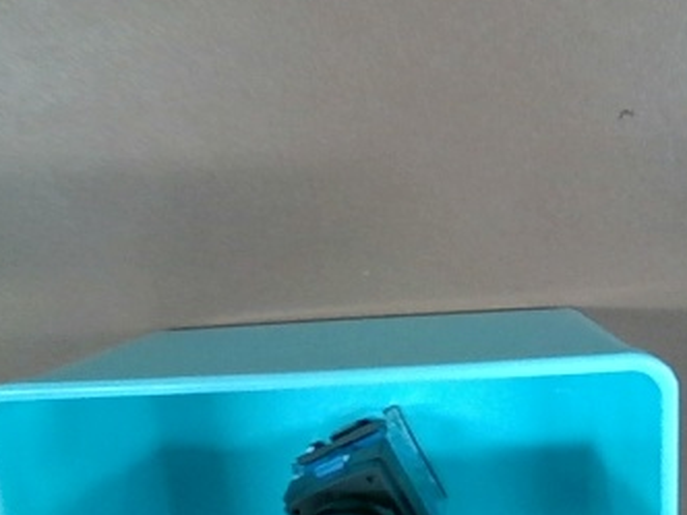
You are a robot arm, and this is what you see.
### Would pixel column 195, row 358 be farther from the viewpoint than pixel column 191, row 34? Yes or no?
no

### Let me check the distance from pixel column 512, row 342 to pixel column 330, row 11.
9.9 cm

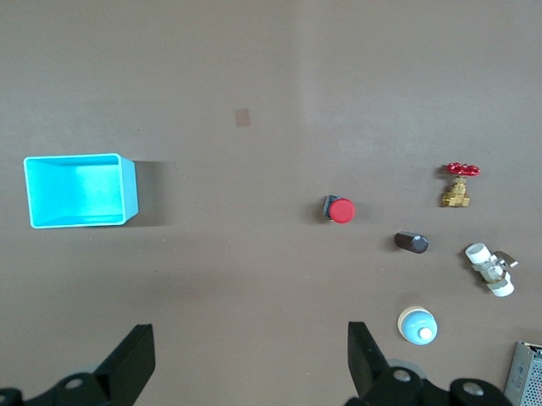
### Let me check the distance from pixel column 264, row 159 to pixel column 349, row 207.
16.7 cm

